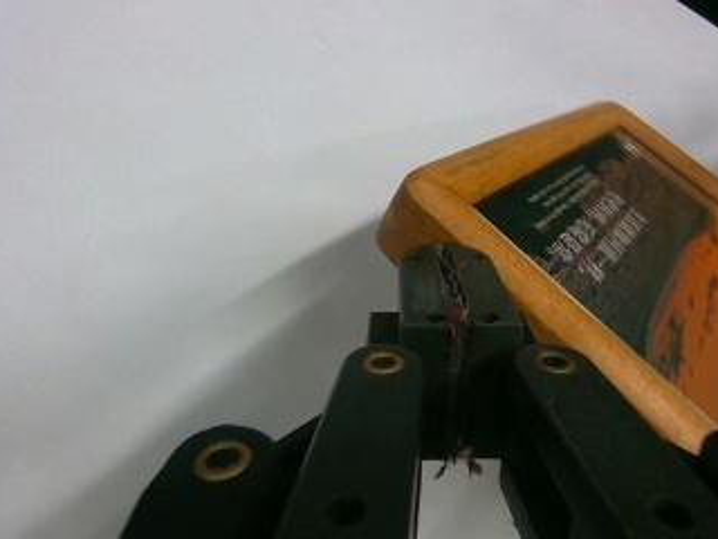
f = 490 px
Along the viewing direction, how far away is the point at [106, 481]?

Around 12.1 cm.

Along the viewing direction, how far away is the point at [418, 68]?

Around 23.4 cm.

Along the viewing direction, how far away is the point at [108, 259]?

Around 15.2 cm.

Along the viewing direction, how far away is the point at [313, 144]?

Around 19.3 cm.

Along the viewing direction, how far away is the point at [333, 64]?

Around 22.2 cm.

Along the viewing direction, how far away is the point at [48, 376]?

Around 13.1 cm.

